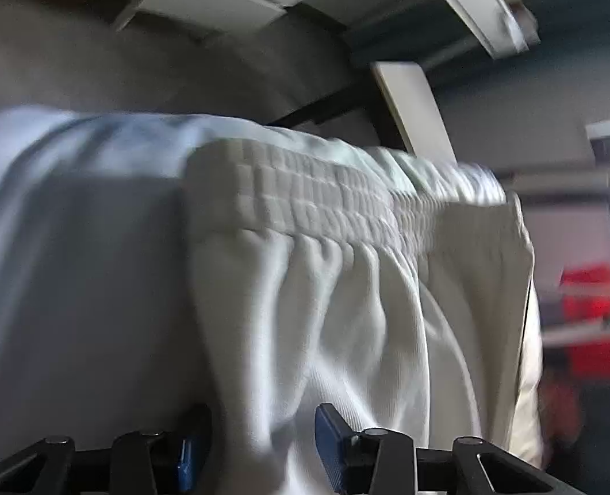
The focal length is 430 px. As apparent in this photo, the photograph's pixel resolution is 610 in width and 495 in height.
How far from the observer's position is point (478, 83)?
64.45 inches

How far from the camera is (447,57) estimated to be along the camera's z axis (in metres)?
1.574

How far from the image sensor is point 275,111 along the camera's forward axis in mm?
1342

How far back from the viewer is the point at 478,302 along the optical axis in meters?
0.345

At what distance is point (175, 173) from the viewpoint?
178 mm

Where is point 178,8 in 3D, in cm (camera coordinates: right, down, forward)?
(-28.9, -59.7, 90.2)

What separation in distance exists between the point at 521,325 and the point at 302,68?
4.631 ft

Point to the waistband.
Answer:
[288,198]

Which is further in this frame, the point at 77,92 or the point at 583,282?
the point at 583,282

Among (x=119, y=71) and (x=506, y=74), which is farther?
(x=506, y=74)

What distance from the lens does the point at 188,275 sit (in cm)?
15.6

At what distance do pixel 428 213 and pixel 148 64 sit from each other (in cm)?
94.7

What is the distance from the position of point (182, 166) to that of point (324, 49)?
68.01 inches

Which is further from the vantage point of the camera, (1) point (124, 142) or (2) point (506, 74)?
(2) point (506, 74)

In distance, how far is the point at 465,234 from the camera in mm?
337

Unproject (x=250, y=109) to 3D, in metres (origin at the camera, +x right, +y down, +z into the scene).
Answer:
(-0.156, -0.423, 1.258)

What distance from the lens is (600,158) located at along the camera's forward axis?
143.5 centimetres

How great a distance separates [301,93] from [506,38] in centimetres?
79.6

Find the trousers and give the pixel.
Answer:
(317, 313)
